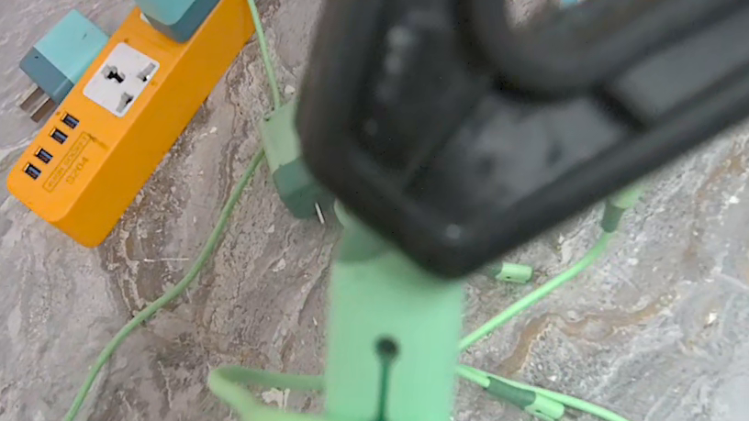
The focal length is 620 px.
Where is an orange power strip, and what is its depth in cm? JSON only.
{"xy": [82, 172], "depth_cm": 30.5}
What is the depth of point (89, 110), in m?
0.317
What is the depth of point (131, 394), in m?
0.292
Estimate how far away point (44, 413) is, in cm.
30.1
